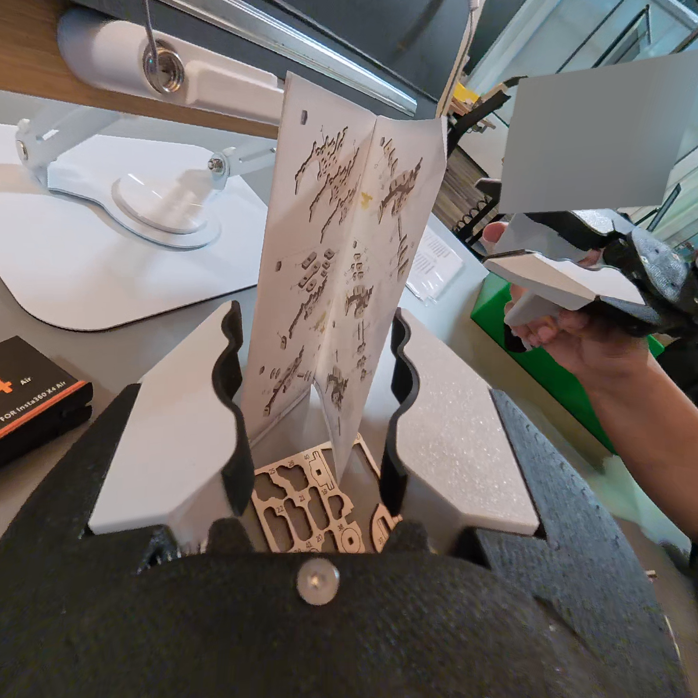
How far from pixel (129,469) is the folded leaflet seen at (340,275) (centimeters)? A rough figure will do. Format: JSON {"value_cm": 12}
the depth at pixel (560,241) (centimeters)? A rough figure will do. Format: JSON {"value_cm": 27}
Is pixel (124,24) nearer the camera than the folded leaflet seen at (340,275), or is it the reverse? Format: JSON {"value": "pixel (124,24)"}
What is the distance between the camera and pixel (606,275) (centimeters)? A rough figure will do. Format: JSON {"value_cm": 23}
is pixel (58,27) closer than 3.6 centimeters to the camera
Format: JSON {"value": false}
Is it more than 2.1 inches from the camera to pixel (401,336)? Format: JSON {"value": true}
